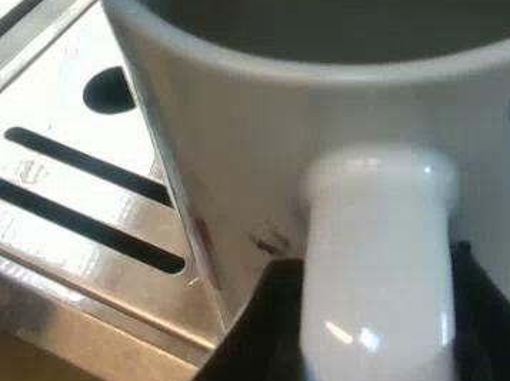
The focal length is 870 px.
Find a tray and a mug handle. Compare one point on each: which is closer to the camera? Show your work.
Tray: pixel (29, 120), depth: about 24.3 cm
Mug handle: pixel (379, 249), depth: about 9.8 cm
Depths: 9.8 < 24.3
Answer: mug handle
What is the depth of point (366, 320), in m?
0.091
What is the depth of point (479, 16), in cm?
17.2
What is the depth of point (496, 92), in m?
0.106
